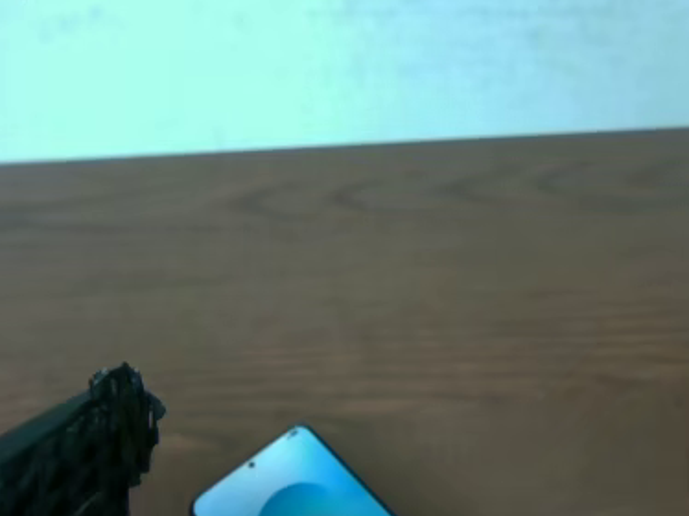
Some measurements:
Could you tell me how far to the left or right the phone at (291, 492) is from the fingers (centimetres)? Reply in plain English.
The lateral offset of the phone at (291, 492) from the gripper fingertips is 6.9 centimetres to the left.
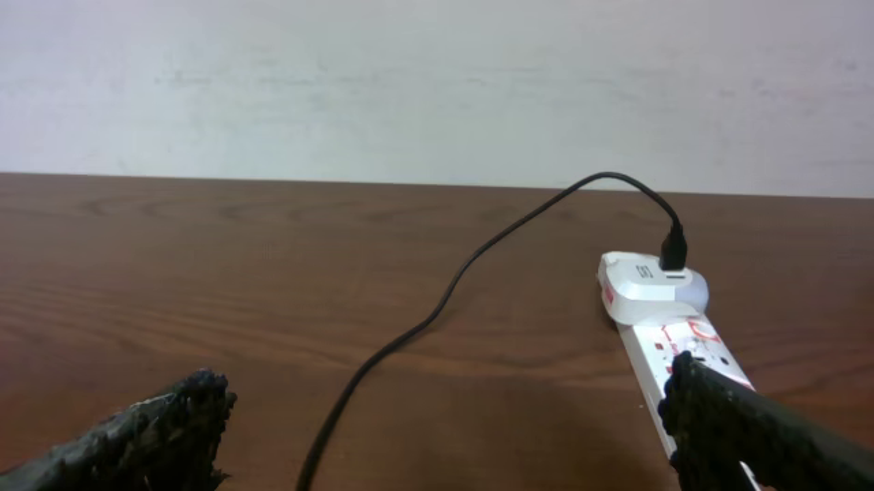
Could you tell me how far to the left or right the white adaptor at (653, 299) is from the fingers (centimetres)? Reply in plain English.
The lateral offset of the white adaptor at (653, 299) from the gripper fingertips is 15.5 centimetres to the right.
